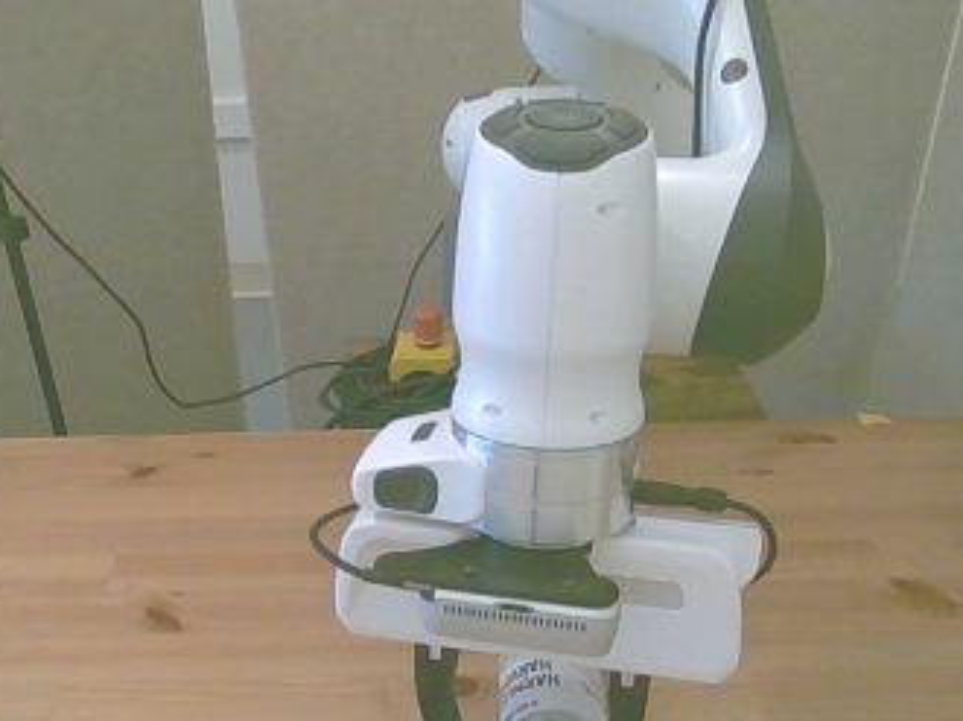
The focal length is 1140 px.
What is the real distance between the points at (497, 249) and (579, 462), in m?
0.097
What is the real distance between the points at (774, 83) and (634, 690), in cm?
31.0
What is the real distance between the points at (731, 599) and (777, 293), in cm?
14.2
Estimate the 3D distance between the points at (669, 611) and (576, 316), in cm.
15.5
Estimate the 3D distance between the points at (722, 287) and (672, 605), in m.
0.149
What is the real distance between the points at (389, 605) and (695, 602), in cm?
15.0
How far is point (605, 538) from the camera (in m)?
0.528
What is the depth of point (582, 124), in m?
0.461
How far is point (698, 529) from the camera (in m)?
0.523
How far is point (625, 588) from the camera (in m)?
0.539
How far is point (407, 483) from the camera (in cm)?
52.6
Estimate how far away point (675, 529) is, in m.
0.523
